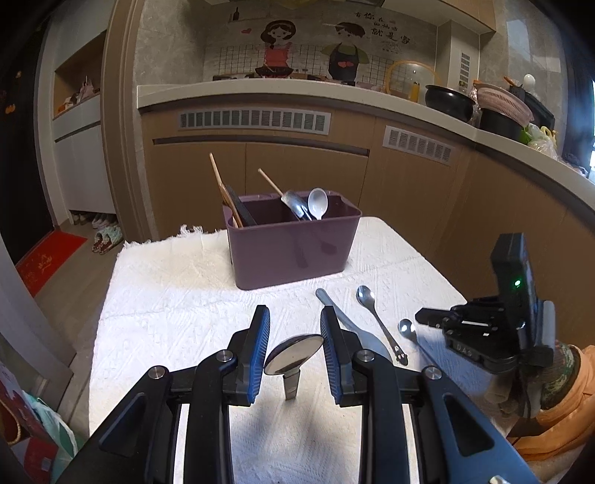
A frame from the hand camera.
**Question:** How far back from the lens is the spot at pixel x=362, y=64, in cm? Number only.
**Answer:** 91.4

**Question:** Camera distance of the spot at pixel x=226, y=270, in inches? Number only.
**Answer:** 13.7

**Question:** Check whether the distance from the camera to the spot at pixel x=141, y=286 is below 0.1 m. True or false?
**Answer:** false

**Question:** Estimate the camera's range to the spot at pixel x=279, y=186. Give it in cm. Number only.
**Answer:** 84.1

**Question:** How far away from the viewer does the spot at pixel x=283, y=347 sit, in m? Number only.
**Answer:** 0.115

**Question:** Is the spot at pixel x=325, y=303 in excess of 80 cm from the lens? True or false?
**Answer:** false

